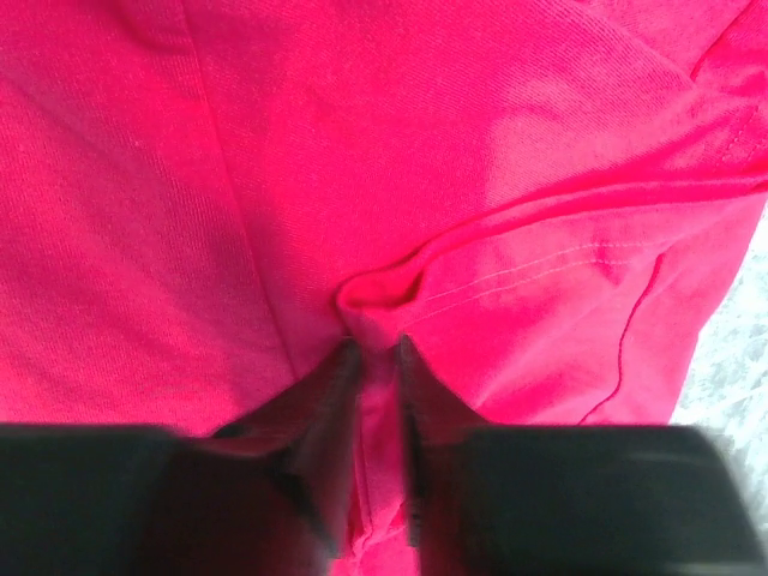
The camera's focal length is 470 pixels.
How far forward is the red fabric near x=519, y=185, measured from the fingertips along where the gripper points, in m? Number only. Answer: 0.030
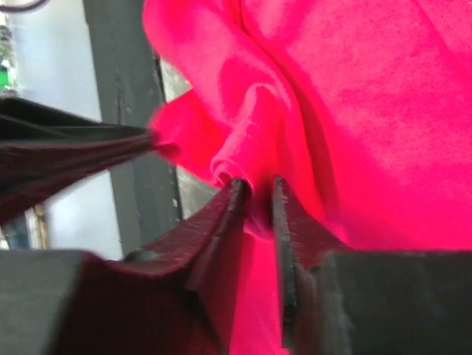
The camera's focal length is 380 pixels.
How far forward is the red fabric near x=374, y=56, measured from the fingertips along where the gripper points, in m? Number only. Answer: 0.050
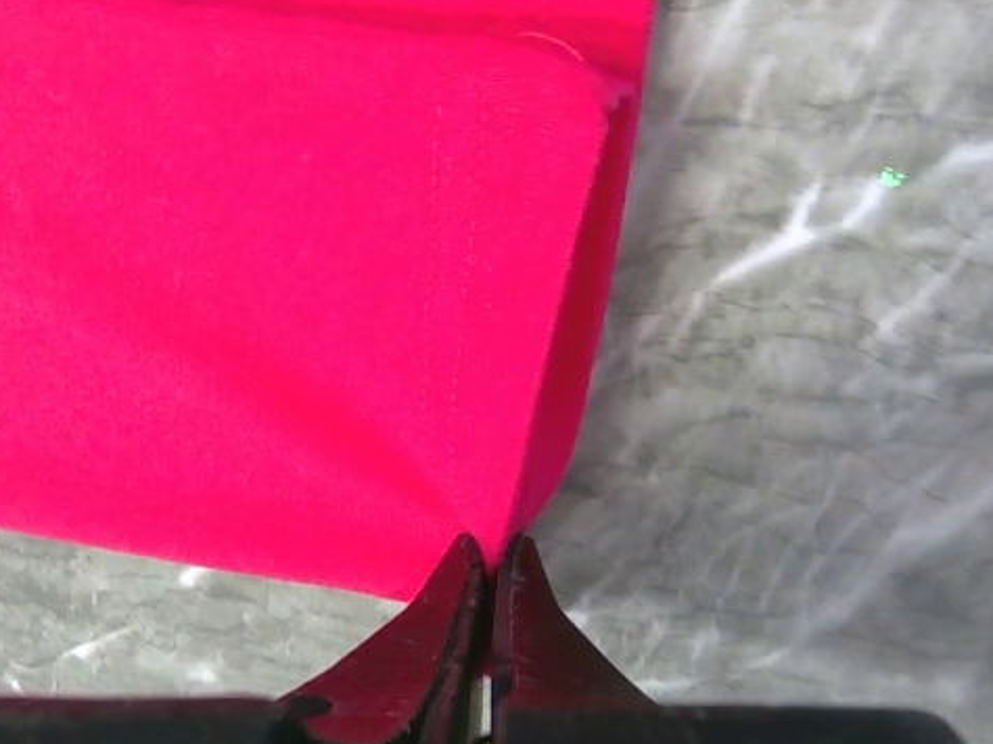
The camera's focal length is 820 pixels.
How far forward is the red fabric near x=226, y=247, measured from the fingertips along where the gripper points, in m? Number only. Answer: 0.030
